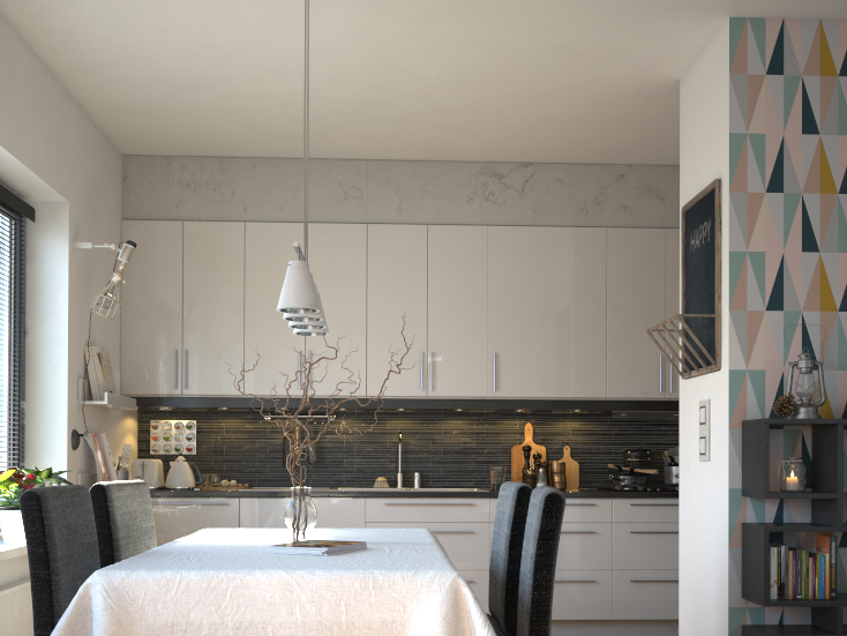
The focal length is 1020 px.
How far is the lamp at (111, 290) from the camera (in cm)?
502.0
